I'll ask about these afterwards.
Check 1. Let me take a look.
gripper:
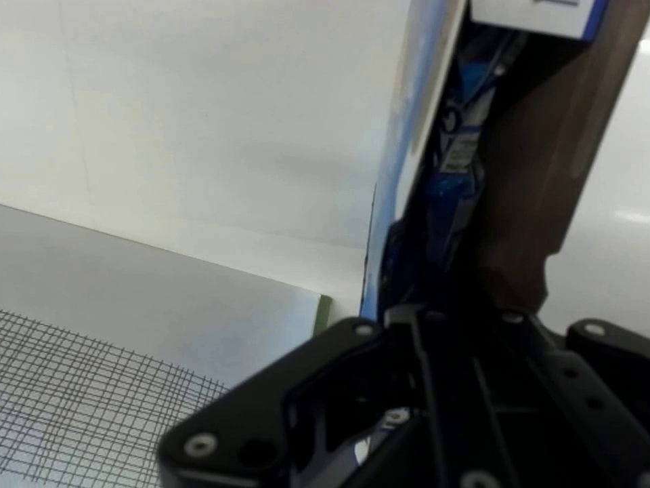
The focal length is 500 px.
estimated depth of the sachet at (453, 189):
15.0 centimeters
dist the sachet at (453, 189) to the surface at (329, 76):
14.7 centimeters
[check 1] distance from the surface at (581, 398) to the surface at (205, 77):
25.0 centimeters
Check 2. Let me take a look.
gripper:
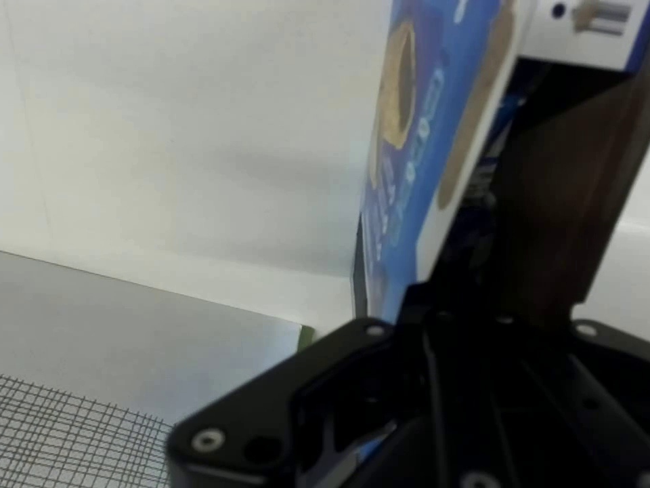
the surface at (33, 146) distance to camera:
27.5 centimeters
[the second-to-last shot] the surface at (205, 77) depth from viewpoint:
27.6 centimeters
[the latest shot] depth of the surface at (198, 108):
26.0 centimeters
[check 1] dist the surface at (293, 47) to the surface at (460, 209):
15.7 centimeters
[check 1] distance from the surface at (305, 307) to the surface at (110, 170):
15.1 centimeters
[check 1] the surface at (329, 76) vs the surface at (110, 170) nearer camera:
the surface at (329, 76)
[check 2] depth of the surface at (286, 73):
24.9 centimeters
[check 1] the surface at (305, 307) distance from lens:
34.3 centimeters
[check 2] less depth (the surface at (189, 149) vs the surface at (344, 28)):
the surface at (344, 28)
